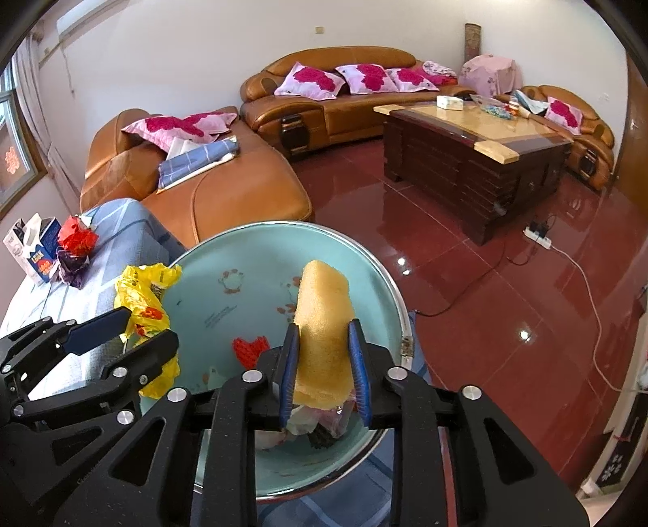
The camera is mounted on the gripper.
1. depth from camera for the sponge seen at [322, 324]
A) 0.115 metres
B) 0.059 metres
A) 0.115 metres
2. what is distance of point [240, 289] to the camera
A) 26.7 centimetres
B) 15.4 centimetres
A) 26.7 centimetres
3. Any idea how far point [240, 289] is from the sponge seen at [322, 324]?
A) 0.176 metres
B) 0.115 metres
A) 0.176 metres
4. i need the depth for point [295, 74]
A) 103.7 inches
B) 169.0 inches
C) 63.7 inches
C) 63.7 inches
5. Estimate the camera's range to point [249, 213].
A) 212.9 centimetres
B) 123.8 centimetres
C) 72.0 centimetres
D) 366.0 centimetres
C) 72.0 centimetres
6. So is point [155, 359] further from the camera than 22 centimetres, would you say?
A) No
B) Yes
A) No
